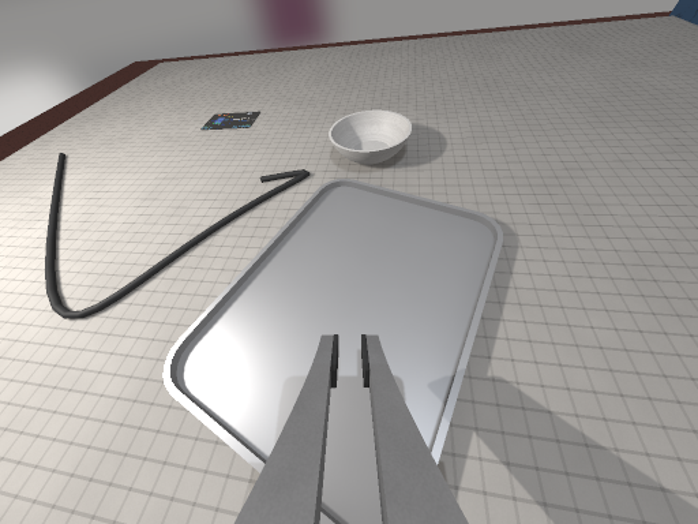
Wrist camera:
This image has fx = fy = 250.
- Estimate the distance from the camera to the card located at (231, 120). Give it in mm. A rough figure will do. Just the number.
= 414
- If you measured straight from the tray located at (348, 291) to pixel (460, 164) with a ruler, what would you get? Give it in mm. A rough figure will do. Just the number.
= 200
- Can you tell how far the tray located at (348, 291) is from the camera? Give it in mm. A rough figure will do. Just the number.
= 199
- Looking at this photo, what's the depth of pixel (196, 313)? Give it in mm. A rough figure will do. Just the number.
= 205
